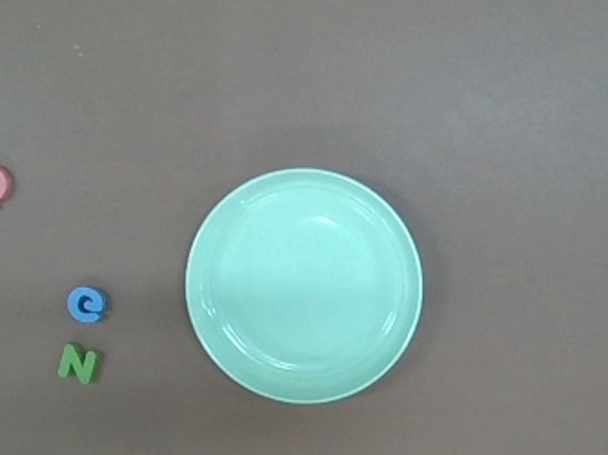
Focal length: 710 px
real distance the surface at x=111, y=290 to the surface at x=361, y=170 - 24.3 cm
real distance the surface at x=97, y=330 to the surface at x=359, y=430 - 25.0 cm
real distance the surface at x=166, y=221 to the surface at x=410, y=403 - 26.7 cm
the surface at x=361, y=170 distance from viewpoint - 60.6 cm
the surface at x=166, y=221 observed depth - 62.3 cm
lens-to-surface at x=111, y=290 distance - 63.1 cm
